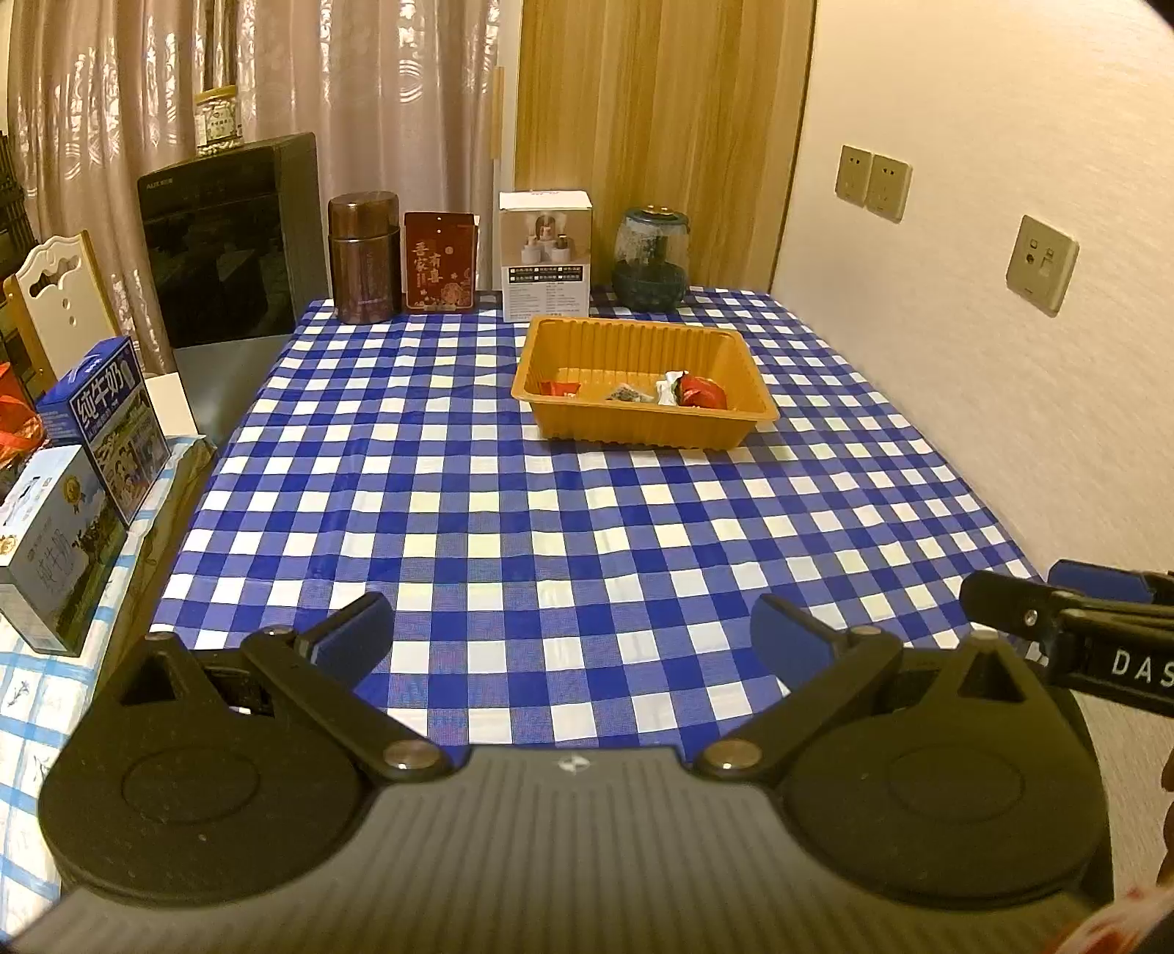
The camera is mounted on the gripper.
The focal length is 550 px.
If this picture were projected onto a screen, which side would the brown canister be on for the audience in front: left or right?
left
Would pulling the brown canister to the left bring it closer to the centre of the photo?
no
